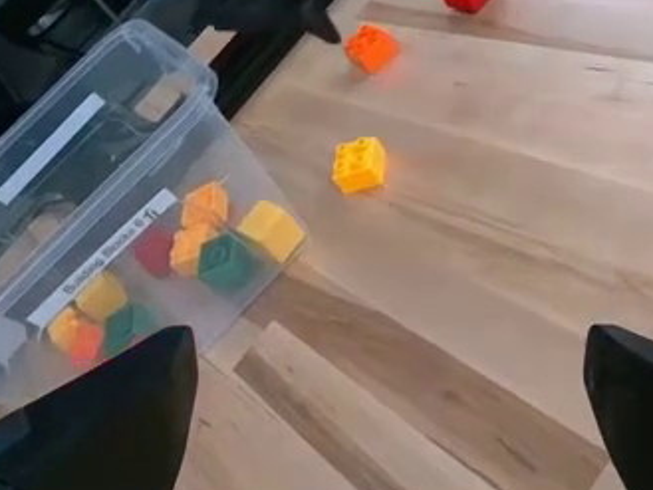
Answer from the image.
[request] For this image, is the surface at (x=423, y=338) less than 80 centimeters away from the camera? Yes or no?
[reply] Yes.
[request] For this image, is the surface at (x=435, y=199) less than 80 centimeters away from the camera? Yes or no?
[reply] Yes.
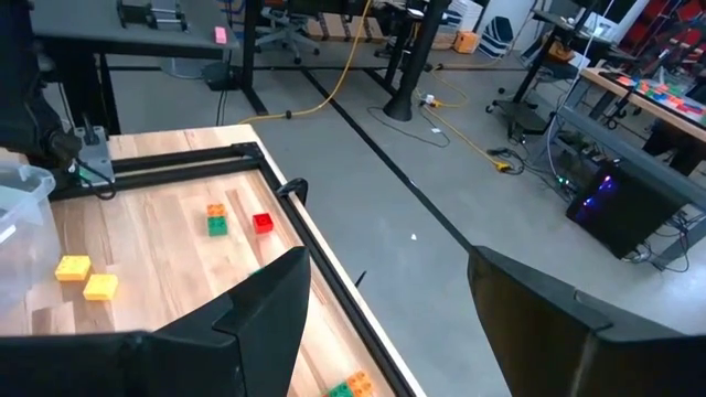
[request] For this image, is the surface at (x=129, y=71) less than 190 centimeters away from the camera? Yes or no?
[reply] No.
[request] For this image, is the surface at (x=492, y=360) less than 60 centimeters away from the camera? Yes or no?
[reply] No.
